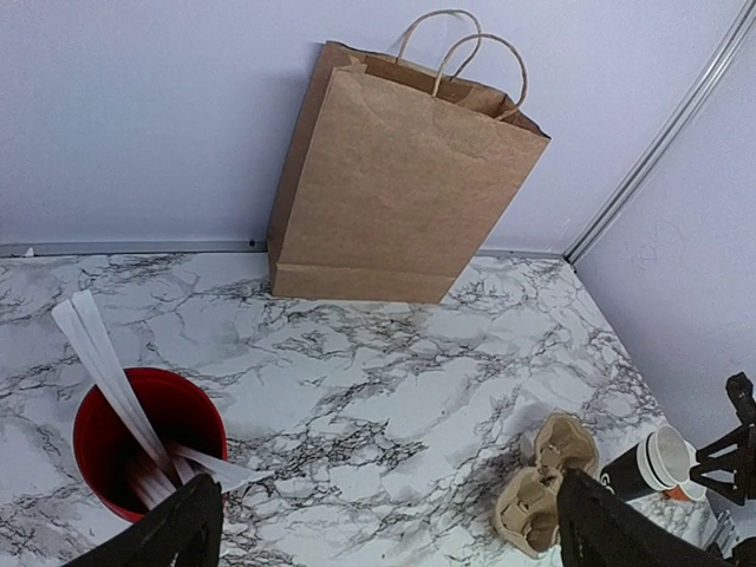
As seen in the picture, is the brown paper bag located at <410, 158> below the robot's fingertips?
no

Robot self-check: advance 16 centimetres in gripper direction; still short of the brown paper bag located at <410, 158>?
yes

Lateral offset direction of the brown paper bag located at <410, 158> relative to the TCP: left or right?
right

